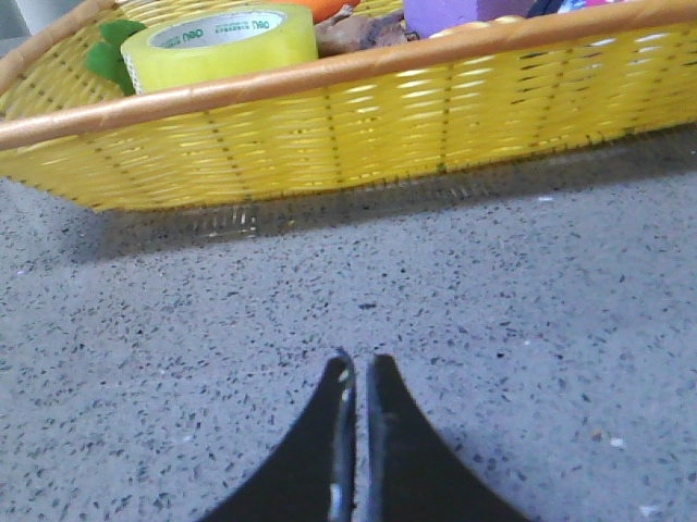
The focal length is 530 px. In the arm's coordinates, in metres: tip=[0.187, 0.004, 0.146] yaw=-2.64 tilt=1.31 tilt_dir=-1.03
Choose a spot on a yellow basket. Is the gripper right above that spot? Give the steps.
Yellow basket: at (359, 131)
Going straight down, the gripper lands at: (379, 490)
Gap right in the image ~ 0.006 m, after correcting for the viewing angle (in raw pixels, the point is left of the landing spot)
Gap up in the image ~ 0.127 m
Image right, in the arm's axes = (cos(yaw), sin(yaw)) = (cos(-2.64), sin(-2.64)) = (-0.877, -0.481)
Image up, in the arm's axes = (-sin(yaw), cos(yaw)) = (0.481, -0.877)
Move = gap right * image right + gap up * image up = 0.006 * (-0.877, -0.481) + 0.127 * (0.481, -0.877) = (0.056, -0.114) m
Target = tip + move = (0.187, 0.004) + (0.056, -0.114) = (0.243, -0.110) m
Distance to move = sqrt(0.056**2 + (-0.114)**2) = 0.127 m
Lined up (within 0.02 m)? 0.127 >= 0.02, so no
